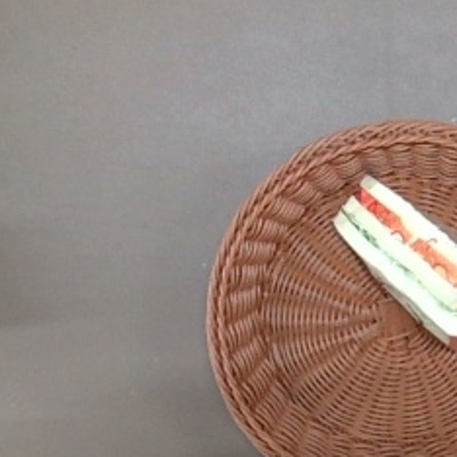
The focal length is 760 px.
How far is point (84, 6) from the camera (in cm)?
59.0
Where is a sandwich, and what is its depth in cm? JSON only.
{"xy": [418, 260], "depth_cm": 52.2}
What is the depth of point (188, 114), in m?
0.600
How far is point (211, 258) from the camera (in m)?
0.617
